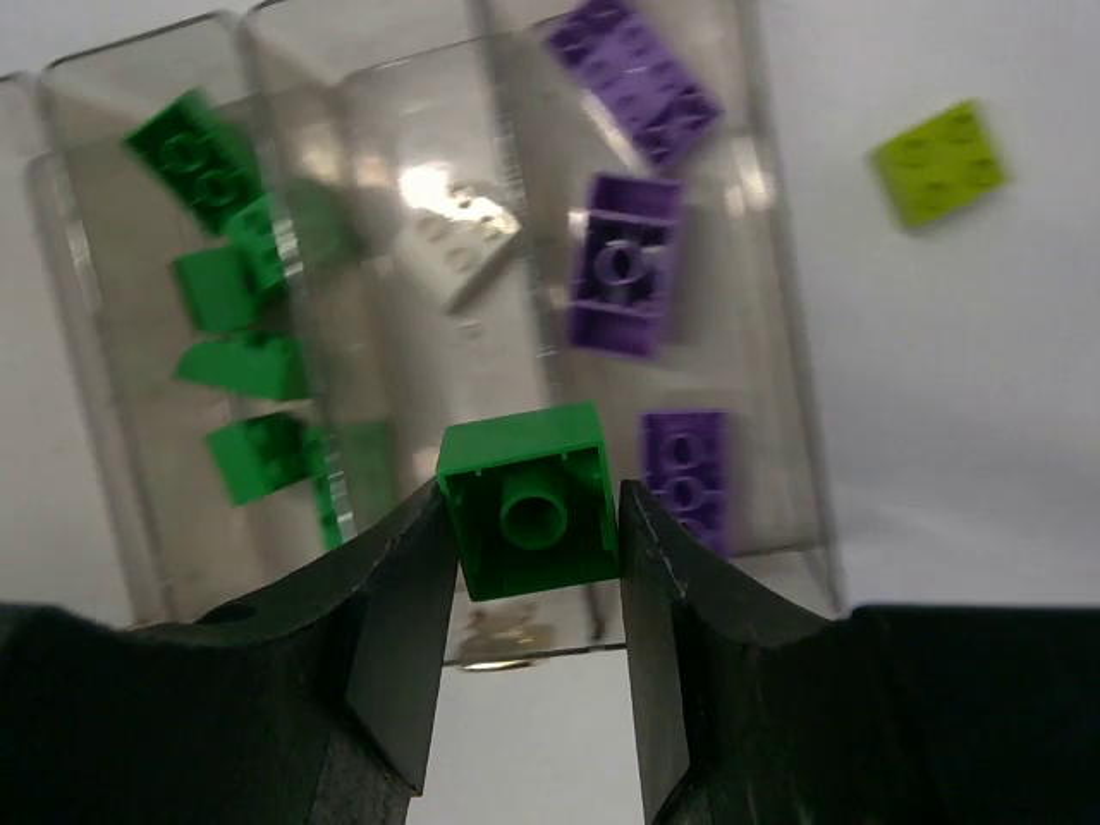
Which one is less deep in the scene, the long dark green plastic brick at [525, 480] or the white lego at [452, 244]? long dark green plastic brick
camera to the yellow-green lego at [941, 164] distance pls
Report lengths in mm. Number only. 228
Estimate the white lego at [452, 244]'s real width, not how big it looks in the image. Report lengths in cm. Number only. 3.7
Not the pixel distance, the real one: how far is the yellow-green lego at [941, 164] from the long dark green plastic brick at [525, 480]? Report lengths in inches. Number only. 7.6
